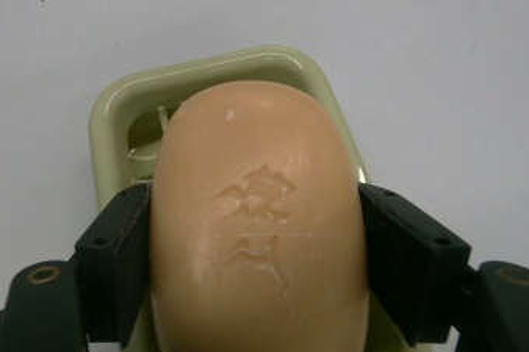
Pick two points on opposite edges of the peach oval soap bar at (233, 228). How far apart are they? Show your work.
Actual size ≈ 5.1 cm
Edge pixels: (151, 228), (362, 228)
Size in pixels = 362 - 151 = 211 px
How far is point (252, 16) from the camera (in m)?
0.17
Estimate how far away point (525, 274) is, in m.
0.06
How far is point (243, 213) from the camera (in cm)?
7.5
